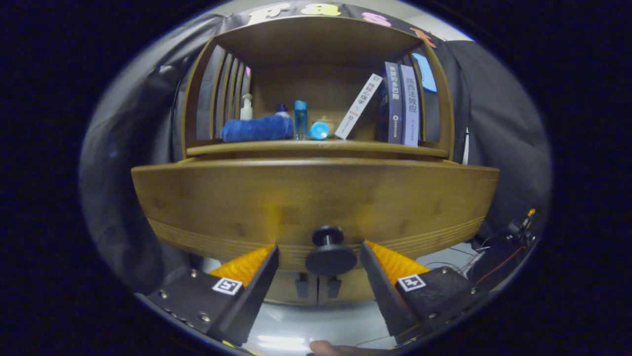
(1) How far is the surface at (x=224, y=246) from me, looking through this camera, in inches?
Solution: Along the camera's viewing axis, the surface at (x=224, y=246) is 5.8 inches out.
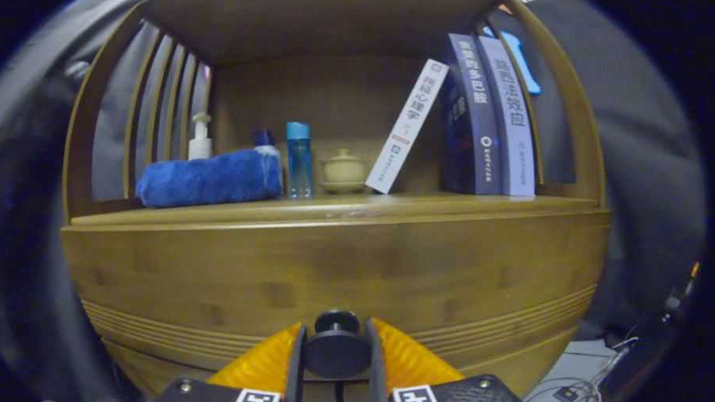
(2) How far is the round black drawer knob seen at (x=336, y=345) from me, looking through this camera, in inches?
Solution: Along the camera's viewing axis, the round black drawer knob seen at (x=336, y=345) is 4.0 inches out.
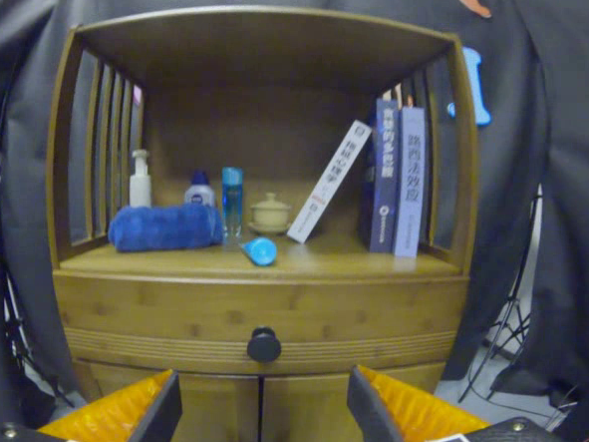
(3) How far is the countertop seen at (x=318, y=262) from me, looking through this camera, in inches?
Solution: Along the camera's viewing axis, the countertop seen at (x=318, y=262) is 16.1 inches out.
